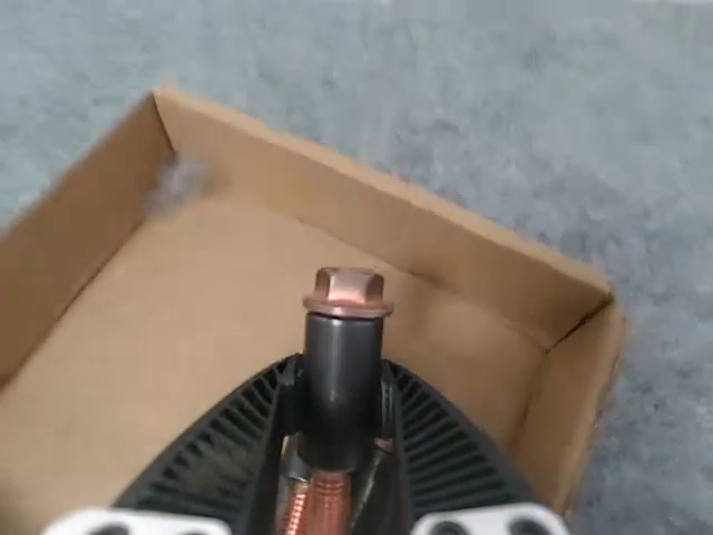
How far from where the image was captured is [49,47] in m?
0.260

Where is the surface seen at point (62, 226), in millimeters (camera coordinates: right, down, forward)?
(-101, -14, 168)

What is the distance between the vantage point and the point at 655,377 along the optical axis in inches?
6.72

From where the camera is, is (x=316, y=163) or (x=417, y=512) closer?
(x=417, y=512)

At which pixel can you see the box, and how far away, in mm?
[447, 240], 160 mm

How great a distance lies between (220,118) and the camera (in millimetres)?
168

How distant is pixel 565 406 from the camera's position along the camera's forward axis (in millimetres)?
137

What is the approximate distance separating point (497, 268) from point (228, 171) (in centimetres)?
10.8

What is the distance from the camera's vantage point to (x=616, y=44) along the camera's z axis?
245 mm

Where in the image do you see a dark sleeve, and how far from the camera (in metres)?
(340, 340), 0.114 metres

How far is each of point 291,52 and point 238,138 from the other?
9.6cm

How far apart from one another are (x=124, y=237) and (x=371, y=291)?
0.404 feet

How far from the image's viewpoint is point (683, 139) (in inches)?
8.57

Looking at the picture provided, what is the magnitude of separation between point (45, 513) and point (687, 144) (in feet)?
0.909

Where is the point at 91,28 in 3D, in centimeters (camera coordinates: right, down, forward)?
(-14.5, -12.6, 26.4)

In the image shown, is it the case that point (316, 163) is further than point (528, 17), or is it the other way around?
point (528, 17)

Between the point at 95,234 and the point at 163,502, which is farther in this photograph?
the point at 95,234

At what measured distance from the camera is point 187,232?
0.198m

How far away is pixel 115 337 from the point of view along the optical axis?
0.589 ft
